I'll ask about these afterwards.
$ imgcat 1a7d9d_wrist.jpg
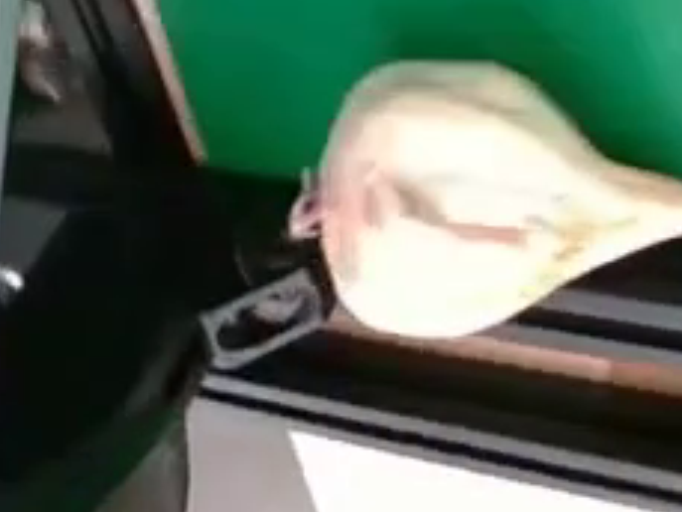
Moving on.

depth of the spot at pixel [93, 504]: 7.8 centimetres
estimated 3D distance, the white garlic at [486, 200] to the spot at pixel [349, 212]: 2.1 centimetres
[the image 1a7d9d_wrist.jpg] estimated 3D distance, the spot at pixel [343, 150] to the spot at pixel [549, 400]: 9.6 centimetres
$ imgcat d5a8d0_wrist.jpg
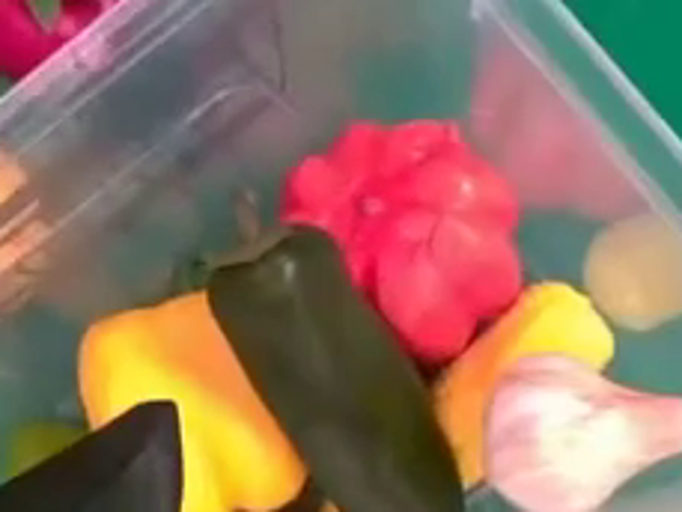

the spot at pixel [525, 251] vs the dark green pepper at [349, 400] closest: the dark green pepper at [349, 400]
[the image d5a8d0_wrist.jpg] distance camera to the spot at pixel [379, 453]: 25.1 centimetres
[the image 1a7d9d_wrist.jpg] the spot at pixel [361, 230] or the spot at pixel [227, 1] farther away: the spot at pixel [227, 1]
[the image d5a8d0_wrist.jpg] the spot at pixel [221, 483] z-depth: 25.9 centimetres
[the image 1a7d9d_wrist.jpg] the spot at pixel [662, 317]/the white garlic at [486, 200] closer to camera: the white garlic at [486, 200]
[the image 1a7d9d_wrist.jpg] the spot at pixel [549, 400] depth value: 21.7 centimetres
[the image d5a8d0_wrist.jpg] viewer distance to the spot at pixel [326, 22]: 24.2 centimetres
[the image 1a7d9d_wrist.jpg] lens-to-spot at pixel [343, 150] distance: 14.9 centimetres
